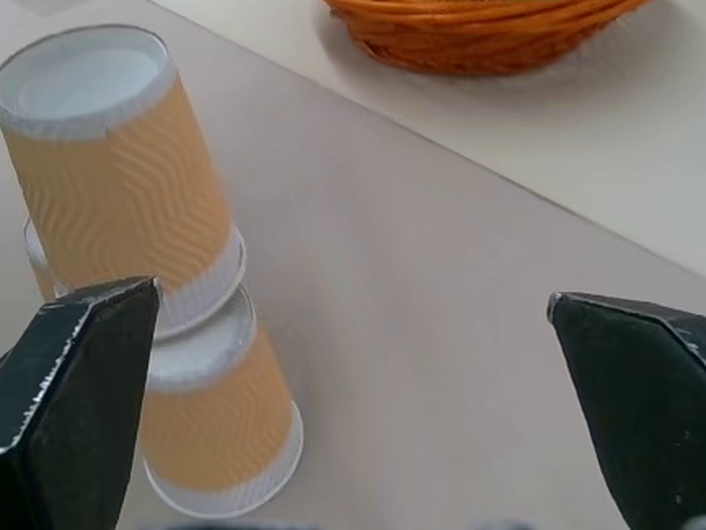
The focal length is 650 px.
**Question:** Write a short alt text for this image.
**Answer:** Stacked paper cups beside a robot gripper, with a woven basket in the background.

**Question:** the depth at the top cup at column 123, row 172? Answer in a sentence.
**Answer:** From where the picture was taken, the top cup at column 123, row 172 is about 16.7 cm away.

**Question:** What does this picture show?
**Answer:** A gripper's two dark jaws are open over a pale surface, with upside-down tan and white paper cups stacked on the left and part of an orange woven basket at the top.

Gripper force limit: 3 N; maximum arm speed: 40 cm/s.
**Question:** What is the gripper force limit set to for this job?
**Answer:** 3 N

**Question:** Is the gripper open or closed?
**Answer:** Open

